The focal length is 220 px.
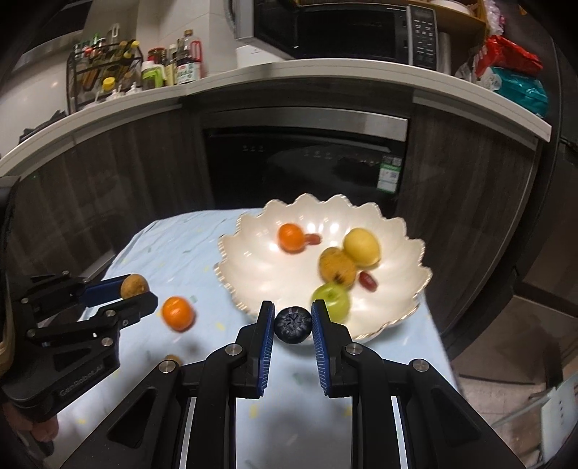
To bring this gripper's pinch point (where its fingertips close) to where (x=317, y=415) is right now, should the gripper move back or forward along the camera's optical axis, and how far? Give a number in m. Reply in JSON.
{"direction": "forward", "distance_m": 0.046}

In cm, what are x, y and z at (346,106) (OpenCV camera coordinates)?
(11.5, -30.3, 39.4)

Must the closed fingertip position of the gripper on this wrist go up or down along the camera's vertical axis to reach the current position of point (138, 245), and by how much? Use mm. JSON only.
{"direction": "up", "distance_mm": 44}

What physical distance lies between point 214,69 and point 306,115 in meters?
0.52

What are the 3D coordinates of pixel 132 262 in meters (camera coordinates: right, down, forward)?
(-0.309, 0.026, 0.350)

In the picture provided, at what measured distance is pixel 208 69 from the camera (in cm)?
57.9

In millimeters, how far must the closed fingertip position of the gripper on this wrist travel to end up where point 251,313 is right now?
87

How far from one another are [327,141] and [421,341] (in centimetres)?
44.0

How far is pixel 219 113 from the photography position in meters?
0.53

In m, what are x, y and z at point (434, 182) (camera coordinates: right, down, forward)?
(0.309, -0.145, 0.398)

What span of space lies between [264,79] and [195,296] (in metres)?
0.49

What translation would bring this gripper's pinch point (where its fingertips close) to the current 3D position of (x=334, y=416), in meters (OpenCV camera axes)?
(0.041, 0.131, 0.043)

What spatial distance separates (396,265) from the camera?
11.99 inches

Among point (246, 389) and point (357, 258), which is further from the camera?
point (357, 258)

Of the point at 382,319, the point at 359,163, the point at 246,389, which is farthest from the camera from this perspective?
the point at 359,163

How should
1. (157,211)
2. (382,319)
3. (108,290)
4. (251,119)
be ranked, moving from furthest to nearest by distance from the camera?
(157,211), (251,119), (382,319), (108,290)

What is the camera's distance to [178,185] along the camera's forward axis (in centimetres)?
64.1

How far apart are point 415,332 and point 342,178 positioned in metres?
0.38

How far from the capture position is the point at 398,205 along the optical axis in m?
0.47

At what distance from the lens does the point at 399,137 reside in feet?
1.25

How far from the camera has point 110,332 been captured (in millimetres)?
88

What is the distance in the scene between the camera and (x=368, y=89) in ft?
1.14

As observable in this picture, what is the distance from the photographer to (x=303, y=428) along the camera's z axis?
0.542 ft

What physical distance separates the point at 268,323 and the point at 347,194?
479 mm

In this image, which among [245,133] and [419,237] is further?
[245,133]

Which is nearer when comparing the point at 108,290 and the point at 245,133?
the point at 108,290

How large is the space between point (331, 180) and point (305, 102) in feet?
0.67
